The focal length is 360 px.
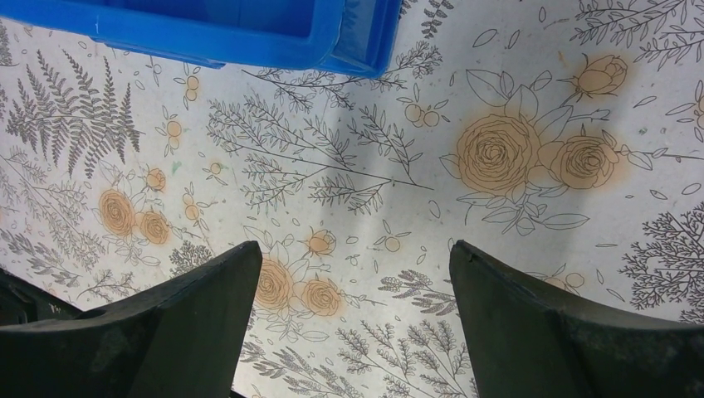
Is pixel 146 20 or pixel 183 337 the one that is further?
pixel 146 20

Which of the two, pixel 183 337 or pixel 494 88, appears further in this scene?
pixel 494 88

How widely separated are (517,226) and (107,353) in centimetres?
18.2

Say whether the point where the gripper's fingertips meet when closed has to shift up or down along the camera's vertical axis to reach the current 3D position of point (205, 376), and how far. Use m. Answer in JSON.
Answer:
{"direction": "down", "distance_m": 0.028}

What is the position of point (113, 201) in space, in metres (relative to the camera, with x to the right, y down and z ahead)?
(-0.196, -0.001, 0.288)

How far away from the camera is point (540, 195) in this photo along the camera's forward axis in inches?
7.18

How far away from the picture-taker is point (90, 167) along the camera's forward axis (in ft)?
0.950

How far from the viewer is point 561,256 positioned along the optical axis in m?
0.185

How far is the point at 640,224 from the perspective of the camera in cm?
17.0

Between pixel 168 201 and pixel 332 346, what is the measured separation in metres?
0.161

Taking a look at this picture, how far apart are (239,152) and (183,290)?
0.161 metres

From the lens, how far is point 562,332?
0.067 metres

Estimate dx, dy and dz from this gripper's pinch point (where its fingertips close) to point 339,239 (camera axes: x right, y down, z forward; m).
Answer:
(-0.010, 0.004, 0.077)

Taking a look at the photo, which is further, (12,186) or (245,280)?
(12,186)

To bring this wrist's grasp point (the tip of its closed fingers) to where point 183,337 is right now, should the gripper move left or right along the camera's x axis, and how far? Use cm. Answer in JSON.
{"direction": "left", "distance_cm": 4.0}

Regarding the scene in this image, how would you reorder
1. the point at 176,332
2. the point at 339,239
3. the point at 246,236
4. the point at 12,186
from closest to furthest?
1. the point at 176,332
2. the point at 339,239
3. the point at 246,236
4. the point at 12,186

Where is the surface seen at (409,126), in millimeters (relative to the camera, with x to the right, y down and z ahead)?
(30, -42, 197)

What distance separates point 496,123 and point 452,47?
4.5 centimetres

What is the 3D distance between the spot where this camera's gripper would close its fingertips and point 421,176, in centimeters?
7.2

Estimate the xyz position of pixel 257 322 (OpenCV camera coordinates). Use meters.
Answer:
(-0.072, 0.088, 0.264)

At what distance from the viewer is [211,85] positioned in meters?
0.234

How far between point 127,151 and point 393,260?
0.218 m

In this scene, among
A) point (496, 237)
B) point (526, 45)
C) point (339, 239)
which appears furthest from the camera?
point (339, 239)

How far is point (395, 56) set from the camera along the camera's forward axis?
192 mm

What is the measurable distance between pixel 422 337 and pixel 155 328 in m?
0.180

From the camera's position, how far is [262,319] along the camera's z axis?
0.262 m

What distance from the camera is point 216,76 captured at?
0.759 feet
